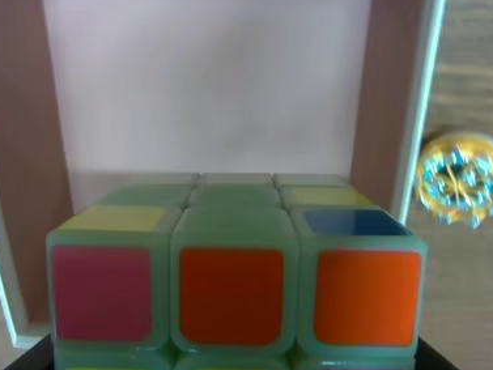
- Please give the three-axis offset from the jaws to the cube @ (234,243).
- right by 0.0 inches, then up by 1.5 inches, then back by 0.8 inches
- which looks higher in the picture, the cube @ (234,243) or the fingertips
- the cube @ (234,243)
